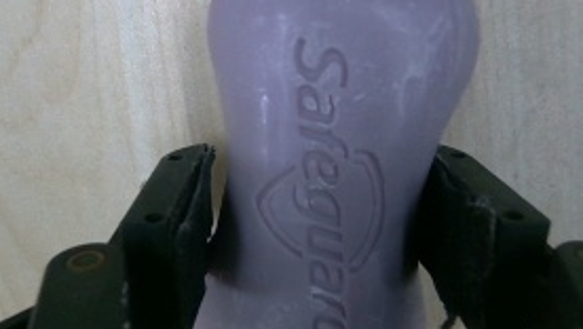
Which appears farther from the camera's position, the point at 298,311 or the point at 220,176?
the point at 220,176

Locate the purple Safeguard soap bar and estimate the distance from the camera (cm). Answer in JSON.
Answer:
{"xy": [334, 178], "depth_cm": 7.6}

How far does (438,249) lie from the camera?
8.6 cm

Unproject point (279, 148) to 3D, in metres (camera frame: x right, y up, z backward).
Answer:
(-0.002, 0.003, -0.075)

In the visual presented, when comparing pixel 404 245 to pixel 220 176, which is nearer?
pixel 404 245

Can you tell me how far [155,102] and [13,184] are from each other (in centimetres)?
4.4

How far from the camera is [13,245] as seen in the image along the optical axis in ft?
0.39

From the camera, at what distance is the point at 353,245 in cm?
7.9

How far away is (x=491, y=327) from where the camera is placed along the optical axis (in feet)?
0.24

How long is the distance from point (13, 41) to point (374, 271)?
98 millimetres

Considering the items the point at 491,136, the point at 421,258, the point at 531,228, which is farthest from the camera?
the point at 491,136

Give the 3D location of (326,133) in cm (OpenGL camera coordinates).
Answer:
(0.5, 0.5, -7.4)

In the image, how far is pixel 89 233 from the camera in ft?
0.39

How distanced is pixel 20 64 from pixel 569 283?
11.9cm

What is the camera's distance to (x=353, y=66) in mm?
71

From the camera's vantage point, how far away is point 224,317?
0.282 ft

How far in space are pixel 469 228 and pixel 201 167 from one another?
49 millimetres

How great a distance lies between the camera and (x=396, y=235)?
0.268 feet
